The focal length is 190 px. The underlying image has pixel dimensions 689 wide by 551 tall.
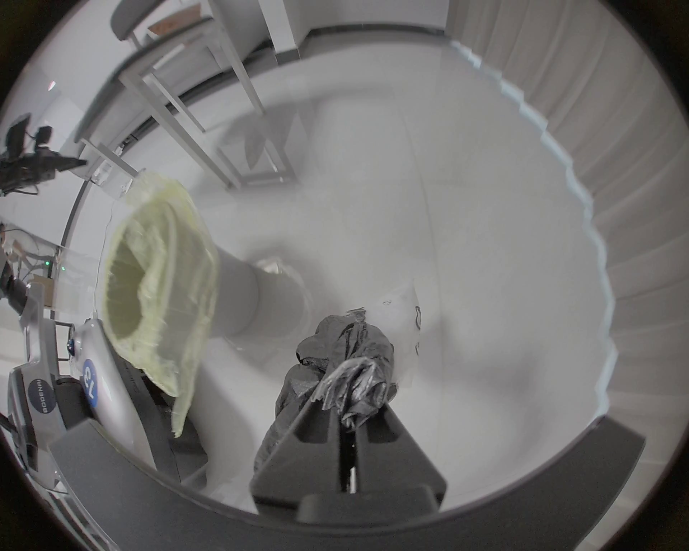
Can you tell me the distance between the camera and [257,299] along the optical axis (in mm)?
389

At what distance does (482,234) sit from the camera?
0.36 meters

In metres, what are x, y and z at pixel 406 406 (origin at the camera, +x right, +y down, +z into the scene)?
(0.125, 0.257, 0.312)

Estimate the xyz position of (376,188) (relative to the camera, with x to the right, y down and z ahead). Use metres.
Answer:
(0.079, -0.209, 0.414)

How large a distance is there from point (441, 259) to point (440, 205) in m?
0.14

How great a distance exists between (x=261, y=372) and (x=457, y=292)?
1.467ft

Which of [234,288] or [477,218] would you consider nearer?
[234,288]

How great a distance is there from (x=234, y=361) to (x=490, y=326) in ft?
1.86

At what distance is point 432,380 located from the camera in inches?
12.47

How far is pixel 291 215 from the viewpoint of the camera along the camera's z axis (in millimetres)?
424

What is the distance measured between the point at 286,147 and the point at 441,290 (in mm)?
570

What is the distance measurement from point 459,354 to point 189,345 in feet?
1.44

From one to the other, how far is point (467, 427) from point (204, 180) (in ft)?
3.32

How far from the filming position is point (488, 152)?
40.7 cm

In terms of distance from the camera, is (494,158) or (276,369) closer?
(276,369)

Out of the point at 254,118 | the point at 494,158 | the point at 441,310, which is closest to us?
the point at 441,310

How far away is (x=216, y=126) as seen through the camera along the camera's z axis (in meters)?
0.58

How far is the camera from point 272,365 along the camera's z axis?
0.36 m

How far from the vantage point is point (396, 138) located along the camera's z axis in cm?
44.3

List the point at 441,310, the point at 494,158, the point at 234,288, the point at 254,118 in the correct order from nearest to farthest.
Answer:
the point at 234,288 → the point at 441,310 → the point at 494,158 → the point at 254,118

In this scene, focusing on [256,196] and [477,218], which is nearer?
[477,218]

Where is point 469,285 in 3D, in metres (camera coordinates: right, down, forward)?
(0.265, 0.019, 0.345)

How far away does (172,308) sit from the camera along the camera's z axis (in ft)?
0.46
